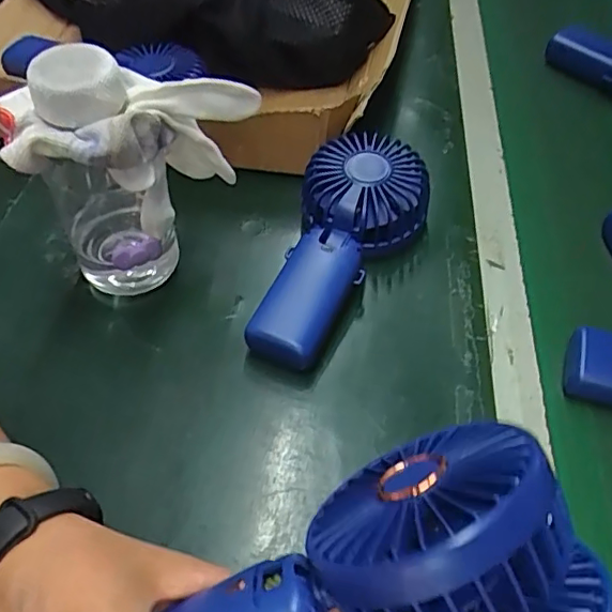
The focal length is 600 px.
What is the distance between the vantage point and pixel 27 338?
0.377 m

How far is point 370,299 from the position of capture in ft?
1.330

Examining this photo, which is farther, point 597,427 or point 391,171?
point 391,171

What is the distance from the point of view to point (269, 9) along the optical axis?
0.498m

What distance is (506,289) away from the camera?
0.407 m

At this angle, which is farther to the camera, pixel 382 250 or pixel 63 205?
pixel 382 250

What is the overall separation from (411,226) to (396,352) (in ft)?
0.300

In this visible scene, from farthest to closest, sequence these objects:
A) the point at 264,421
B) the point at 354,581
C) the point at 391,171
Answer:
the point at 391,171 → the point at 264,421 → the point at 354,581

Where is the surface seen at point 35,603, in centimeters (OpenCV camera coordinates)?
(-9.6, 10.6, 21.1)

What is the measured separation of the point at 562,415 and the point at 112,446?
0.265 meters

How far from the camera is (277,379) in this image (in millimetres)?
361

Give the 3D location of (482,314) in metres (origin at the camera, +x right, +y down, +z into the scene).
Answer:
(0.115, 0.005, 0.388)

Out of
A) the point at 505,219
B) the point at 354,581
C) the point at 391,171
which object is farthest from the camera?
the point at 505,219

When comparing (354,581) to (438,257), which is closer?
(354,581)

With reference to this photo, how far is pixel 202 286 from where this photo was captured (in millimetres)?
402

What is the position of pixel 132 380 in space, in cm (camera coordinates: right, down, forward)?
(-10.3, 4.4, 35.4)

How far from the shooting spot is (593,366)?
35.3 centimetres

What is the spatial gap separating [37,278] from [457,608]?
0.336m

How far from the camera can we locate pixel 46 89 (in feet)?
0.921

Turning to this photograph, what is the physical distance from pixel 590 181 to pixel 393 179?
17.43 inches

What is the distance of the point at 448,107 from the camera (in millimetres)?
498

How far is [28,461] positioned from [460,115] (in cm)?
40.6
